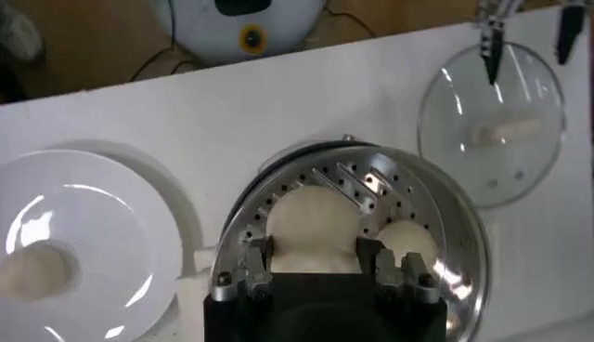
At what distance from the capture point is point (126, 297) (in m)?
0.48

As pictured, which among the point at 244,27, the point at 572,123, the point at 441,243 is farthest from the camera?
the point at 244,27

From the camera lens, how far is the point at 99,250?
18.43 inches

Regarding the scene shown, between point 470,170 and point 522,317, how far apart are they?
334 millimetres

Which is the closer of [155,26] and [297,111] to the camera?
[297,111]

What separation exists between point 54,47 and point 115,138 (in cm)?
97.5

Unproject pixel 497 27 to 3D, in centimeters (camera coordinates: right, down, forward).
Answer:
(21.2, -15.6, 32.5)

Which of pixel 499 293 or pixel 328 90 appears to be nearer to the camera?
pixel 328 90

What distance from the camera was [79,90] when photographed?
3.668 ft

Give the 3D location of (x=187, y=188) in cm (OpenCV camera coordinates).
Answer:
(-17.7, 2.5, 47.8)

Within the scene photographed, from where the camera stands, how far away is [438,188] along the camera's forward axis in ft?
1.14

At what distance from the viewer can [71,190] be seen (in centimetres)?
44.8

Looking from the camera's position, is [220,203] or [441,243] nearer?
[441,243]

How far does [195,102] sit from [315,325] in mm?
415

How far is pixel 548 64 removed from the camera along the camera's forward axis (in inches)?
21.11

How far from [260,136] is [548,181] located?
1.780 feet

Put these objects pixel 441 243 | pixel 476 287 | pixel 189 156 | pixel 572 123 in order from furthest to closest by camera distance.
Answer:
pixel 572 123 > pixel 189 156 > pixel 441 243 > pixel 476 287

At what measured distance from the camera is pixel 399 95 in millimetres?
510

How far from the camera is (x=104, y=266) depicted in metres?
0.47

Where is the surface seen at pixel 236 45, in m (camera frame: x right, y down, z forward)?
(-0.198, -0.390, 0.931)

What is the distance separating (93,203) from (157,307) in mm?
188

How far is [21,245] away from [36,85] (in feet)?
3.11

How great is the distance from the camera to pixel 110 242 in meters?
0.47
